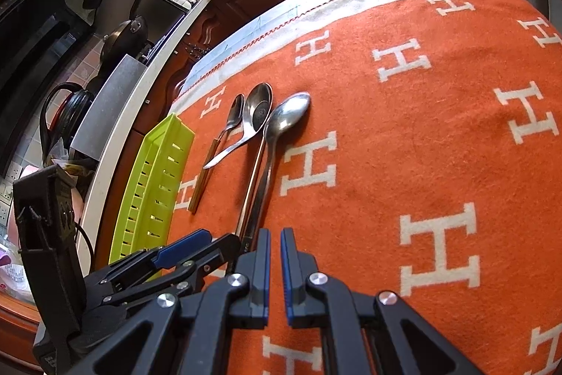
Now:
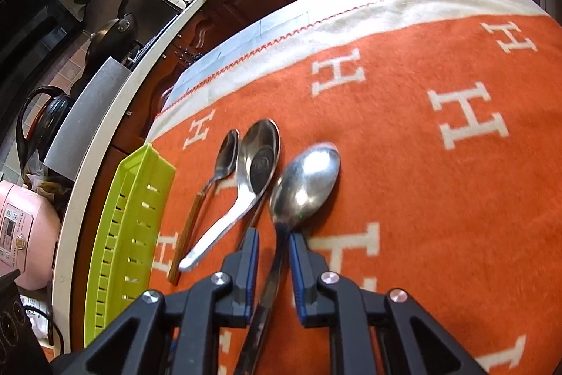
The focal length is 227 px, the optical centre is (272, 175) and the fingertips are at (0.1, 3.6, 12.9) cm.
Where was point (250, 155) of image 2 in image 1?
[253, 105]
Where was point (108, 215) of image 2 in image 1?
[136, 174]
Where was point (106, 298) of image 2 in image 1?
[132, 239]
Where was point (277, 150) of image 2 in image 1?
[270, 102]
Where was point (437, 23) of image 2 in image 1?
[390, 4]
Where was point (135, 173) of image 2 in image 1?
[160, 141]
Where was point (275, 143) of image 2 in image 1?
[269, 98]
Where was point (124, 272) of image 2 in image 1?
[150, 212]
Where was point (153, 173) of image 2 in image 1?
[177, 135]
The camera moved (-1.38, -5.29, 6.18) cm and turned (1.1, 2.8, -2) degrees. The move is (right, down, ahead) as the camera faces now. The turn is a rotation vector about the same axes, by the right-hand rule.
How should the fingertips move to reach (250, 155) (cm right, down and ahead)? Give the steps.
Match in image 1: (253, 105)
Lens distortion: too large to triangulate
Depth by eye ≈ 17.1 cm
Right of the camera = (x − centre x) × depth / focal length = (250 − 272) × 17.1 / 227 = -1.7 cm
Down from the camera = (y − centre y) × depth / focal length = (155 − 175) × 17.1 / 227 = -1.5 cm
Offset = (right, down, depth) − fingertips = (-1.7, -1.5, 17.1) − (0.1, 3.6, 12.9) = (-1.8, -5.1, 4.2) cm
Is that point where the fingertips would close? no
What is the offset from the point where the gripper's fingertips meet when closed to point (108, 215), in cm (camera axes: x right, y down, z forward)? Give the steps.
Match in image 1: (136, 174)
Lens distortion: too large to triangulate
Depth by eye ≈ 25.8 cm
Right of the camera ≈ -23.5 cm
Down from the camera ≈ 5.6 cm
Offset = (right, down, depth) − fingertips = (-23.5, 5.6, 25.8) − (0.1, 3.6, 12.9) = (-23.6, 2.0, 12.9) cm
Is that point where the fingertips would close? no
